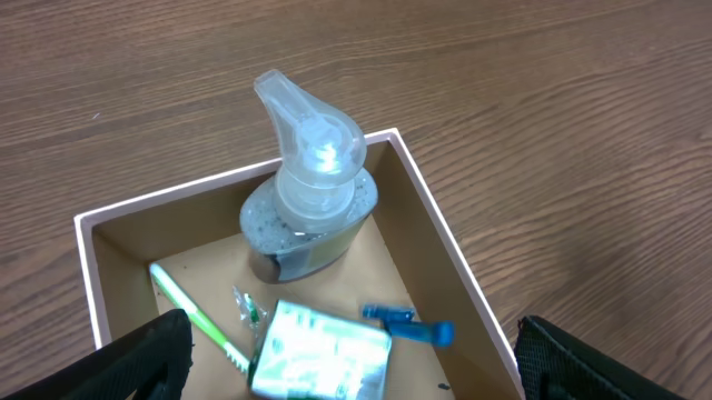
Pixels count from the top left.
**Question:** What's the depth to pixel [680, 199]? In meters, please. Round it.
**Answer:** 0.39

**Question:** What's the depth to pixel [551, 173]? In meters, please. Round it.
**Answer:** 0.38

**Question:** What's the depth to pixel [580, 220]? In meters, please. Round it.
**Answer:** 0.36

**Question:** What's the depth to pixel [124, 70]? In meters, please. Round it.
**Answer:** 0.33

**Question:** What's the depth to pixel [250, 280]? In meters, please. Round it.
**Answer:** 0.28

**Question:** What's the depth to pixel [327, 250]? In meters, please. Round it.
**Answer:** 0.24

